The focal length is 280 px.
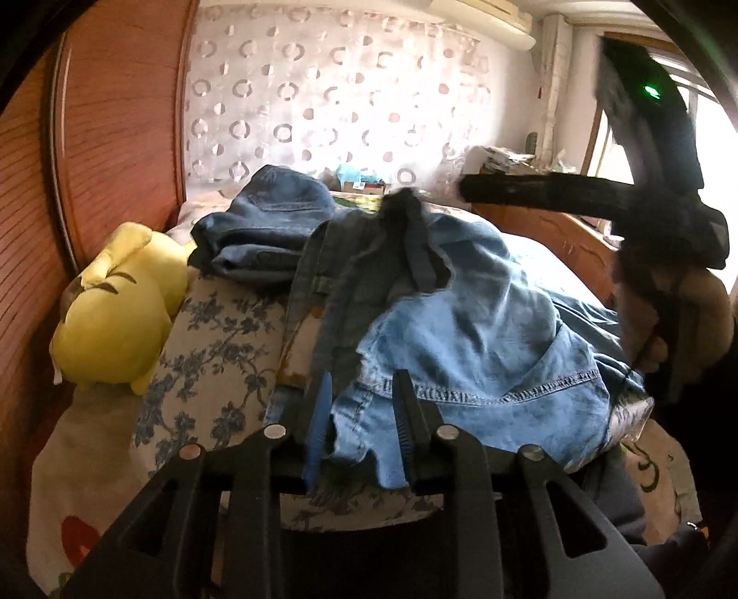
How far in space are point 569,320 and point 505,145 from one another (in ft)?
7.91

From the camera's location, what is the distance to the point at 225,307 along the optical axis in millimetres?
271

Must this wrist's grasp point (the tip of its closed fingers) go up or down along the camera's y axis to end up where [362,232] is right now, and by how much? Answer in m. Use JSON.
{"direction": "up", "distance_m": 0.098}

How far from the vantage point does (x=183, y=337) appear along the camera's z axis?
0.755ft

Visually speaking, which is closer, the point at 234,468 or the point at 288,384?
the point at 234,468

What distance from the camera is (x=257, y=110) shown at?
154.1 centimetres

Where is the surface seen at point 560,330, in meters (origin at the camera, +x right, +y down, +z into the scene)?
(0.208, 0.021, 0.250)

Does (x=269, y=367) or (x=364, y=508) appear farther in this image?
(x=269, y=367)

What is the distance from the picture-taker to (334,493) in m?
0.16

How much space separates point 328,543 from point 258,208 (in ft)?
1.28

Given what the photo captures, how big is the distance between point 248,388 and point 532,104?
2.91 m

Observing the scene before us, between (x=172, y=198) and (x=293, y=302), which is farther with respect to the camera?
(x=172, y=198)

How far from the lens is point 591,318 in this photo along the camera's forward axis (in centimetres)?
36.3

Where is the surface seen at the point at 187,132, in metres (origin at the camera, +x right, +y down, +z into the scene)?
(-1.279, -1.299, 1.484)

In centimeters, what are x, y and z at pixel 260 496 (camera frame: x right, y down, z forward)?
(-2.3, 4.2, 5.2)

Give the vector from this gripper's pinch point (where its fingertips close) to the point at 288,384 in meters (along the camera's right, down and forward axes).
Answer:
(-0.048, 0.012, 0.042)

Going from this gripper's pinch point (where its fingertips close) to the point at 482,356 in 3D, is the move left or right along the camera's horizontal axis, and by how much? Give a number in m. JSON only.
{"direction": "right", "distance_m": 0.091}

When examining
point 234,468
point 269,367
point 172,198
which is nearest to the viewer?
point 234,468

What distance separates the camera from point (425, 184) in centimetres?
212.5

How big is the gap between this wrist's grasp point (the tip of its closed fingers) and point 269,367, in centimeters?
12.4

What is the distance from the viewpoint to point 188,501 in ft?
0.15

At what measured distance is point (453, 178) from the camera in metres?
2.11

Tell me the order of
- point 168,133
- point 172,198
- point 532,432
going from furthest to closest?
point 172,198, point 168,133, point 532,432

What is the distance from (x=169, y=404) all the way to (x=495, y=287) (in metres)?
0.29

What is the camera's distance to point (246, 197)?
0.39 m

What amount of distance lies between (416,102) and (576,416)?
2.25 m

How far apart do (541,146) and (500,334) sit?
2353 millimetres
